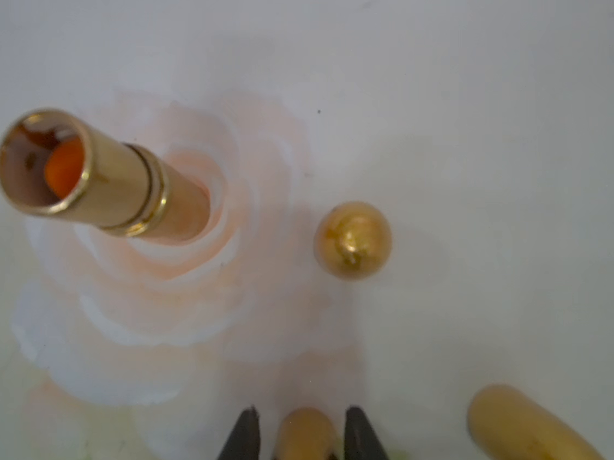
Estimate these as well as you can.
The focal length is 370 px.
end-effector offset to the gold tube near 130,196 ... Left 3.3 centimeters, up 5.9 centimeters and forward 0.1 centimeters
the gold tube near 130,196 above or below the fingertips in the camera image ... Above
